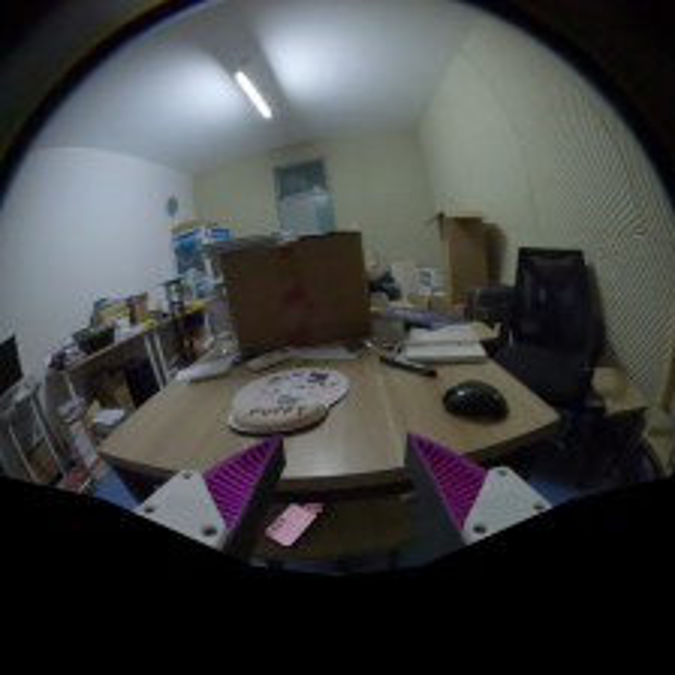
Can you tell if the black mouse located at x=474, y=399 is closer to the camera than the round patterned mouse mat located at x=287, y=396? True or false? True
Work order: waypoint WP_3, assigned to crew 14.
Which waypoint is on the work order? WP_3
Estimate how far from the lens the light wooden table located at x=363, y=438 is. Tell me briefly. Looks like 13.3 inches.
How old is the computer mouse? The photo can't show its age.
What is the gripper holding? Nothing, it's empty.
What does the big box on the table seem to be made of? It seems to be made of cardboard.
